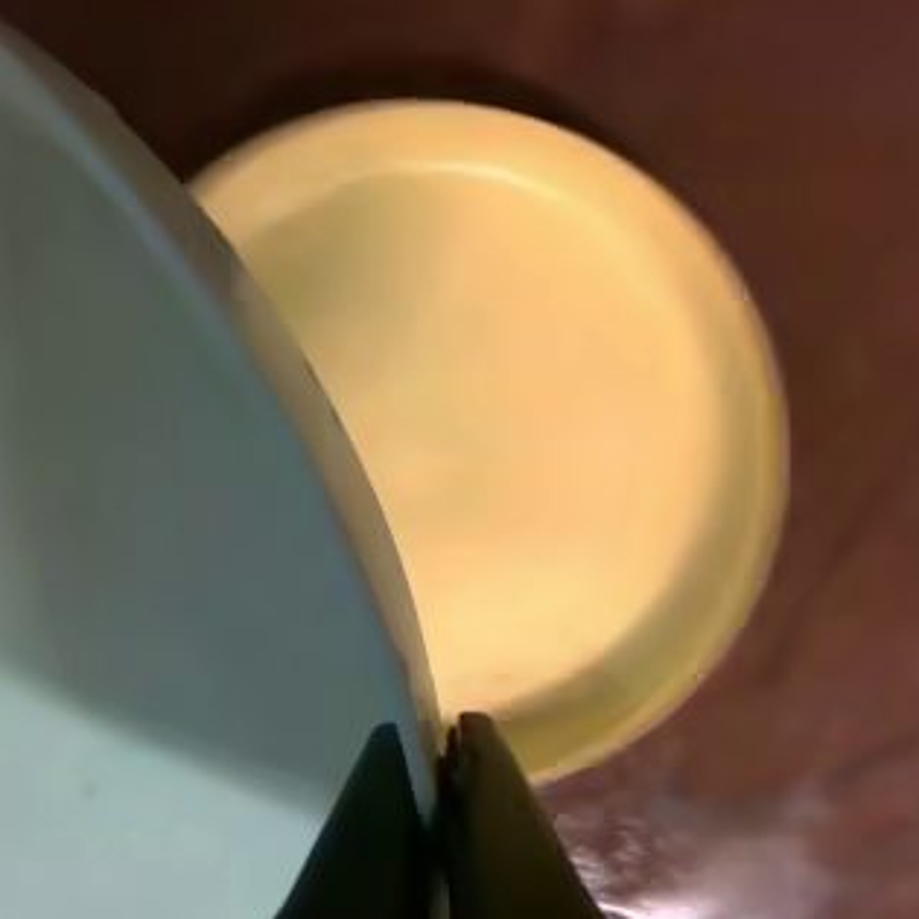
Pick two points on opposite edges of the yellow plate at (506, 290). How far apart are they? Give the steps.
True size ≈ 18.0 cm
Edges: (403, 102), (685, 691)
Size in the image = √((685 − 403)² + (691 − 102)²) = 653 px
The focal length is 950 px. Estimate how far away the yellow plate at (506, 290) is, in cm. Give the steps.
Distance from the camera = focal length × true size ÷ size in the image = 950 × 18.0 ÷ 653 = 26.2 cm
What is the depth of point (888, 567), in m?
0.278
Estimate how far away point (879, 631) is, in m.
0.280
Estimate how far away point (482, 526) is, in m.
0.275
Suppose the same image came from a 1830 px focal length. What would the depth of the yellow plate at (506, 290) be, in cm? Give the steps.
Distance from the camera = focal length × true size ÷ size in the image = 1830 × 18.0 ÷ 653 = 50.4 cm
